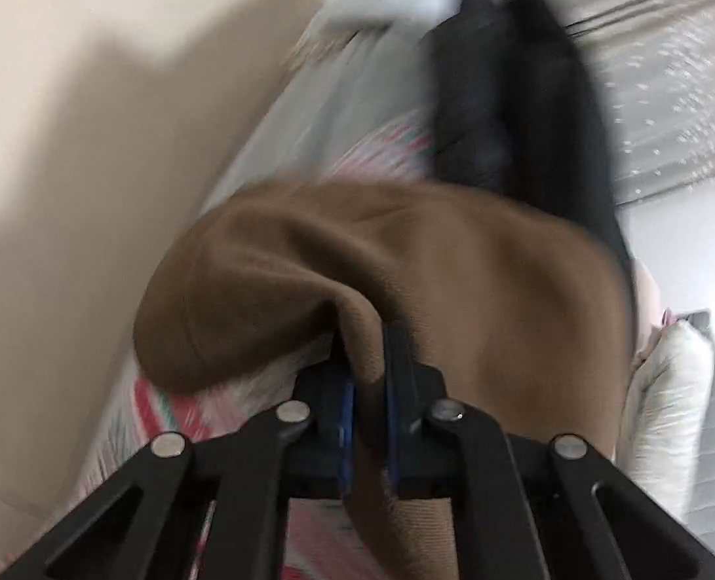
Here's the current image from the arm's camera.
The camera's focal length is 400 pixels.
Estimate the distance from the camera to the point at (633, 150). A rough figure will do.

~6 feet

What's the depth to the point at (698, 253)? A rough figure will do.

~6 feet

depth of the point at (696, 373)
A rough figure will do.

~4 feet

